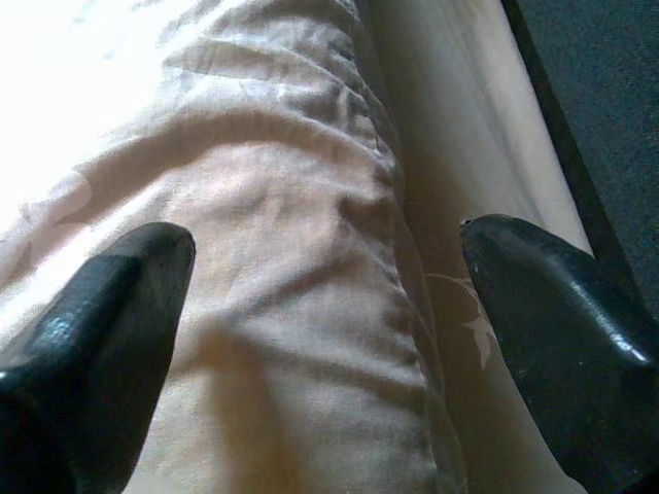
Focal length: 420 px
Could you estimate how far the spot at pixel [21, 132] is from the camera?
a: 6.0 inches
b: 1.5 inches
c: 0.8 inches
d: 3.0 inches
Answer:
a
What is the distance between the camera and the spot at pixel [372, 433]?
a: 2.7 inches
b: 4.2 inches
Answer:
b
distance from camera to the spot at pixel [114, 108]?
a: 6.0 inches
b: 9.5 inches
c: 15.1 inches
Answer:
a
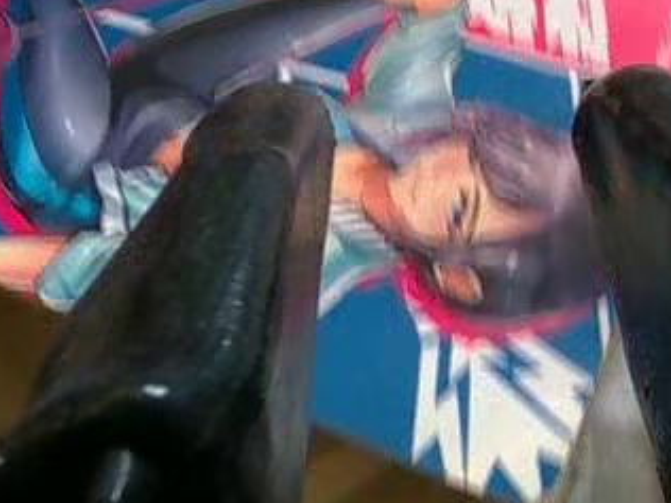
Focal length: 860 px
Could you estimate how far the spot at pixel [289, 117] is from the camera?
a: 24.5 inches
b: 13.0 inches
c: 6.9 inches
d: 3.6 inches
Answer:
d
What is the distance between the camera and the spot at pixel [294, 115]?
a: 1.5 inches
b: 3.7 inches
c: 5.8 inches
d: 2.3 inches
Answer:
b
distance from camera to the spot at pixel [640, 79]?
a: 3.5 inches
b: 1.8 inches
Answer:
a
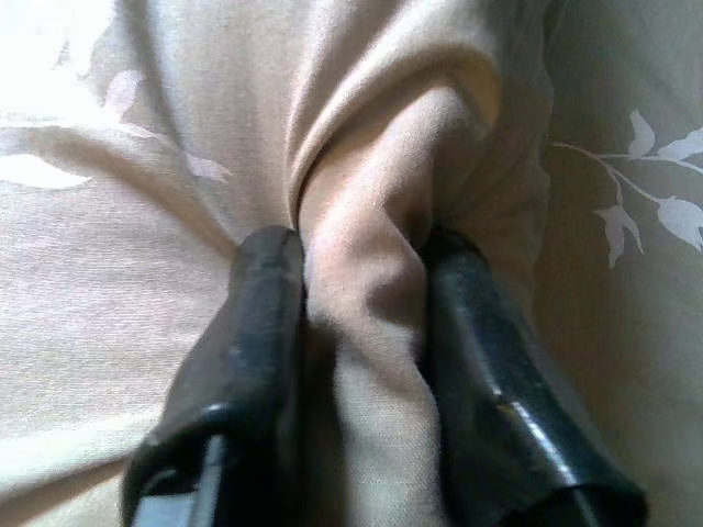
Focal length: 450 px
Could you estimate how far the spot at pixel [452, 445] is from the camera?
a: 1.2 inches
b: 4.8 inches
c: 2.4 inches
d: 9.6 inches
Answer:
c
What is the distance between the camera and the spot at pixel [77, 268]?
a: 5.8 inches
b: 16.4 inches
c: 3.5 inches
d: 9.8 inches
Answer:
c
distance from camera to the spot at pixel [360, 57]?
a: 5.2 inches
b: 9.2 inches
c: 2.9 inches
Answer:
c
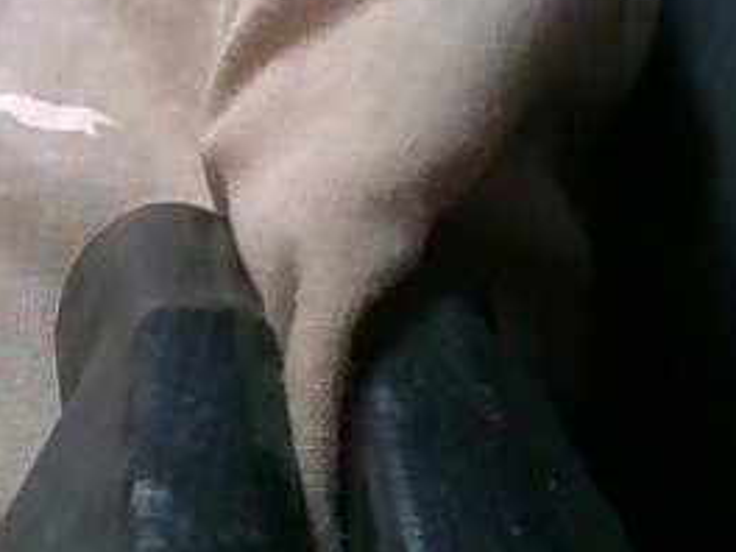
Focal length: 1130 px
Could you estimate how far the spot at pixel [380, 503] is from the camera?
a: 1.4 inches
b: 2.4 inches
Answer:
b
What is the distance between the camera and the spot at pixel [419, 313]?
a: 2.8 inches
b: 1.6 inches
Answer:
a
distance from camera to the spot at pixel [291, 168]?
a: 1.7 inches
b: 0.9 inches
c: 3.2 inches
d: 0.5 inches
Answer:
c
